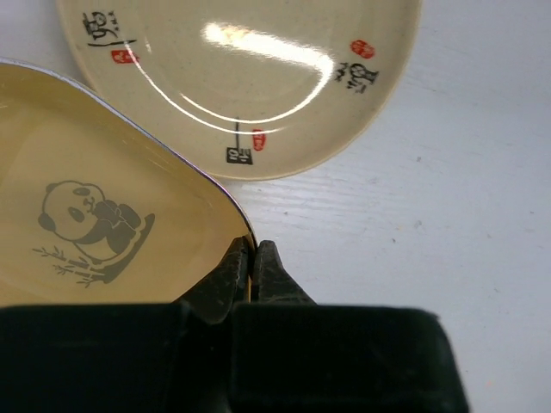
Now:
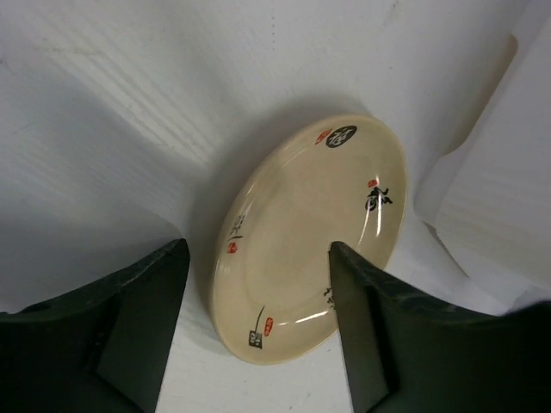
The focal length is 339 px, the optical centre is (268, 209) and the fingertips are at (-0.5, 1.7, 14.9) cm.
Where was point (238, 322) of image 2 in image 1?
[200, 141]
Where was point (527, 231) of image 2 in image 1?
out of view
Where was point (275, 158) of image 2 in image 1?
out of view
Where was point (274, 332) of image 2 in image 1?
[270, 144]
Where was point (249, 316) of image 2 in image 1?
[217, 133]
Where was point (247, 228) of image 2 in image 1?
[136, 27]
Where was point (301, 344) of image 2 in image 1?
[325, 144]
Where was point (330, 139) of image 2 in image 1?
out of view
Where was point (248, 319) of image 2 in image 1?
[217, 136]
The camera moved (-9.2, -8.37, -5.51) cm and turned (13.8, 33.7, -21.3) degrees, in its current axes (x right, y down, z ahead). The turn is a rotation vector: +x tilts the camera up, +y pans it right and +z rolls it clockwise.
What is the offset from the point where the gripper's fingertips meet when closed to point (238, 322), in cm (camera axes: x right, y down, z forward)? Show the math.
In image 1: (200, 141)
Lens distortion: small
With the camera's turn undone = (200, 141) rotated by (-13.8, -33.7, 21.3) degrees = (-30, 144)
Shift in x = -30 - 238 = -268 px
Pixels from centre = -30 - 268 = -298 px
Depth = (focal length * move right - pixels from centre * move ahead) / shift = (339 * (-9.2) - (-298) * (-5.51)) / (-268) = (-3118.8 - 1641.98) / (-268) = -4760.78 / (-268) = 17.8 cm
Right of the camera = (x - centre x) * depth / focal length = (238 - 268) * 17.8 / 339 = -1.6 cm
Down from the camera = (y - centre y) * depth / focal length = (322 - 209) * 17.8 / 339 = 5.9 cm
From the fingertips = (right, down, depth) - fingertips = (-1.6, 5.9, 17.8) - (-0.5, 1.7, 14.9) = (-1.1, 4.2, 2.9) cm
Would the fingertips close on that exact spot? no
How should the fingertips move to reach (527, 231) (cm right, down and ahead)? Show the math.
In image 1: out of view, so can't triangulate
Estimated depth ~ 21.0 cm
Right of the camera ~ 16.2 cm
Down from the camera ~ 1.3 cm
From the fingertips = (right, down, depth) - fingertips = (16.2, 1.3, 21.0) - (-0.5, 1.7, 14.9) = (16.7, -0.4, 6.1) cm
Would the fingertips close on that exact spot? no
